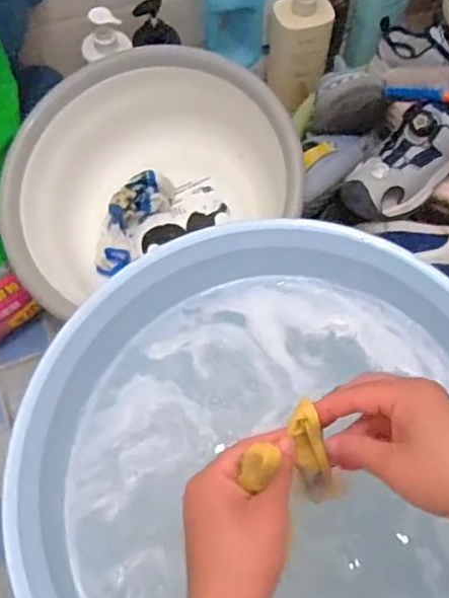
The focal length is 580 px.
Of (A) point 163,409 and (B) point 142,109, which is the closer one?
(A) point 163,409

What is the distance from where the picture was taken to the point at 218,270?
0.625 metres

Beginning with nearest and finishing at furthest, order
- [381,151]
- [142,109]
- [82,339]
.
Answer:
1. [82,339]
2. [381,151]
3. [142,109]

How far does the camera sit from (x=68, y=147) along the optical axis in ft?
2.444

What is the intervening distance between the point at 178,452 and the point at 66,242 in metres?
0.382

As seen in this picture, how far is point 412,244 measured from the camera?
645 mm

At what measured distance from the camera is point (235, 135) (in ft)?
2.498

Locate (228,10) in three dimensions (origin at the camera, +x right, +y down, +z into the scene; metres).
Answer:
(0.007, -0.397, 0.796)

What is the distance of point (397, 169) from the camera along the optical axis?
1.988 feet

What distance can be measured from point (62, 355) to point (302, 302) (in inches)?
8.27

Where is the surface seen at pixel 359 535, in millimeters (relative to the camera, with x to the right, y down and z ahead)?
(108, 188, 457)

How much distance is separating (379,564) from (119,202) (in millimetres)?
525

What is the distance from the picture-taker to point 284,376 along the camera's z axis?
0.495 meters

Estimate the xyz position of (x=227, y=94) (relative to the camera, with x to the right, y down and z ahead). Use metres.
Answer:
(0.005, -0.262, 0.745)

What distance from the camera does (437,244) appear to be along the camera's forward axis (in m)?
0.644

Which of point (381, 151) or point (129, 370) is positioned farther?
point (381, 151)

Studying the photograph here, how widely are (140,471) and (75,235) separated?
15.41 inches

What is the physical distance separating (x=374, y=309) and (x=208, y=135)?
0.375 metres

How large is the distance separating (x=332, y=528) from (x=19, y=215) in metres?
0.494

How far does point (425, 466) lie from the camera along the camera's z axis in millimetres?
312

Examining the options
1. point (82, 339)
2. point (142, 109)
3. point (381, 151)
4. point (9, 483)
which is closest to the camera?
point (9, 483)

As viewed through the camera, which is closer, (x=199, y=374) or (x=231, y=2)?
(x=199, y=374)

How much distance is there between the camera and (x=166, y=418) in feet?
1.586
